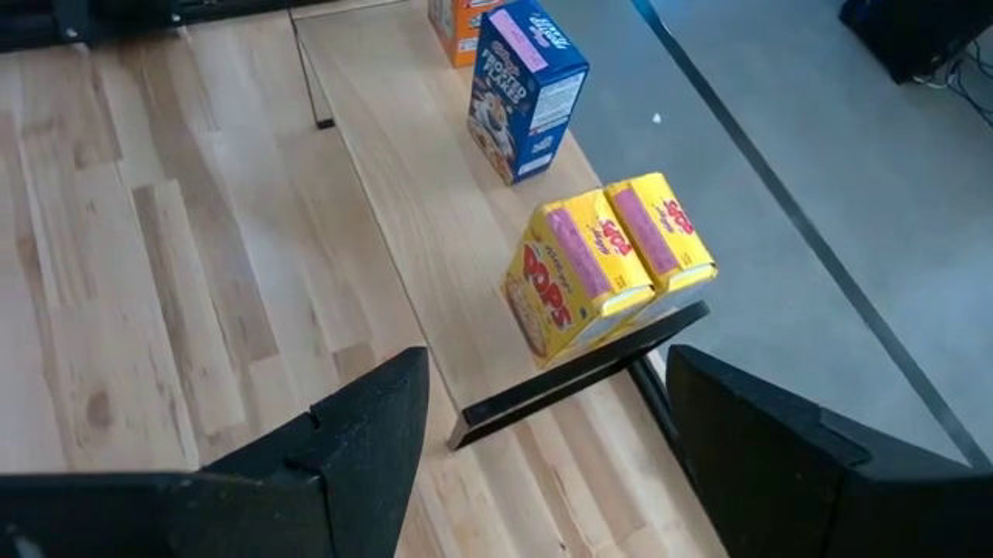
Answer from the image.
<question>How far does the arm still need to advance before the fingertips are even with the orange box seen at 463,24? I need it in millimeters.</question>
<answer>387 millimeters</answer>
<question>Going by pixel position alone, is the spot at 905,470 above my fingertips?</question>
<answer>No</answer>
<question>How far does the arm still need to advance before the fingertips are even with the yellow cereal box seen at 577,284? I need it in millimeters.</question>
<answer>163 millimeters</answer>
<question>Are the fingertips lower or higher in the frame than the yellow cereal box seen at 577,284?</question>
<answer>Lower</answer>
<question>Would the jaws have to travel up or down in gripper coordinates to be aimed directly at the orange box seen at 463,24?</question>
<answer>Up</answer>
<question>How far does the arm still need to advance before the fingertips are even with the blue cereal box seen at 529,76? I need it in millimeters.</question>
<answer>260 millimeters</answer>
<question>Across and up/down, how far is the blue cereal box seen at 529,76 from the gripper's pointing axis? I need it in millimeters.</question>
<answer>Right: 4 millimeters, up: 64 millimeters</answer>
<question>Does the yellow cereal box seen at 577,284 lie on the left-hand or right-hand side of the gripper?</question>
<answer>Right</answer>
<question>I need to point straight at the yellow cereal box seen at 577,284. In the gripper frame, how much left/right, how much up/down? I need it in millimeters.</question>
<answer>Right: 28 millimeters, down: 44 millimeters</answer>
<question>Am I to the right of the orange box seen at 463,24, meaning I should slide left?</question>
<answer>Yes</answer>
